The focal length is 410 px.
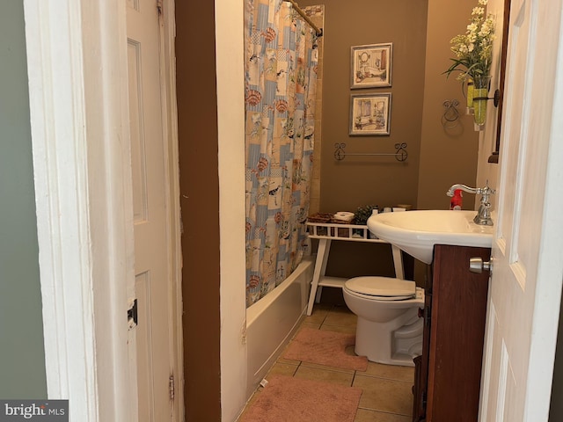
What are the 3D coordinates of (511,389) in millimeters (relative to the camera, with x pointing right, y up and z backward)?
(392, -304, -696)

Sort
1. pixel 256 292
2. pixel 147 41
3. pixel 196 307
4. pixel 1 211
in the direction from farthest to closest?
pixel 256 292
pixel 196 307
pixel 147 41
pixel 1 211

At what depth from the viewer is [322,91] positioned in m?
3.18

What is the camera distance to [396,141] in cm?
304

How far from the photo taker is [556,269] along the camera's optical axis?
1.71ft

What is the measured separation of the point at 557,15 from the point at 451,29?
2.38 metres

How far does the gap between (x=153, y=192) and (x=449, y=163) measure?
6.51 feet

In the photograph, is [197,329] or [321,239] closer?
[197,329]

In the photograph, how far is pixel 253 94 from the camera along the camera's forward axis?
2.07 m

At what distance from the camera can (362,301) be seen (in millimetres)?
2330

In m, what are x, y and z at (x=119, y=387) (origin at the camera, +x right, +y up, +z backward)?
(-0.29, -0.32, -0.74)

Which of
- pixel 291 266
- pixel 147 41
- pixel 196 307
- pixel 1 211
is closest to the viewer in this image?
pixel 1 211

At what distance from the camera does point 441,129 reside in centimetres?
267

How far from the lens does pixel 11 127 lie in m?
0.66

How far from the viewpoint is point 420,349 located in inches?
94.7

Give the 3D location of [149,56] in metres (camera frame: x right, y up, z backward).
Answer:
(-0.46, 0.53, -1.41)

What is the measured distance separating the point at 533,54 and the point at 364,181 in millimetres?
2454

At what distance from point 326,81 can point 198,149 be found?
6.20 ft

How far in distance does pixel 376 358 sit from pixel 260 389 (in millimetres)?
742

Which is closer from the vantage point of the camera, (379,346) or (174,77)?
(174,77)

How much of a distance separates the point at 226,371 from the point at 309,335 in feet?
3.74

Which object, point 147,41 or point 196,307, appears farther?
point 196,307

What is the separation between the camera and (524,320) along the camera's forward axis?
617mm
